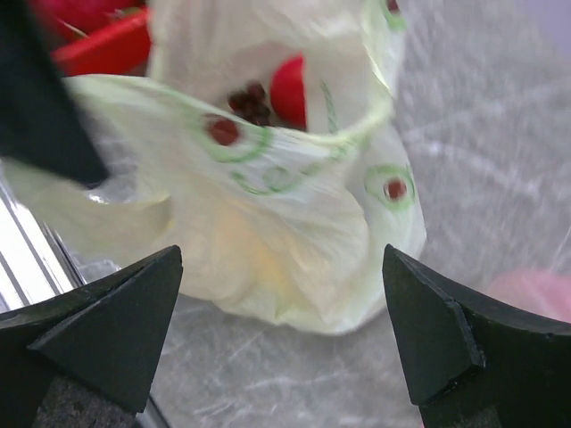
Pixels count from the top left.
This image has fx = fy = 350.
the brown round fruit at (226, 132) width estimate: 1.6 cm
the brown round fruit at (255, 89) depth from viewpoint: 41.6 cm
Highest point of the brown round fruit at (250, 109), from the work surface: 3.5 cm
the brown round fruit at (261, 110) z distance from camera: 40.5 cm
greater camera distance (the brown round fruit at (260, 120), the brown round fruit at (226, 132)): the brown round fruit at (260, 120)
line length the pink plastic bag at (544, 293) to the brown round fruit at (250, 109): 35.3 cm
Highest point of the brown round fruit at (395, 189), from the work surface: 8.0 cm
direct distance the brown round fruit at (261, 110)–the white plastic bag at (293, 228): 19.5 cm
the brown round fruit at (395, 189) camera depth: 34.6 cm
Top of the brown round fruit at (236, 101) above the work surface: 3.0 cm
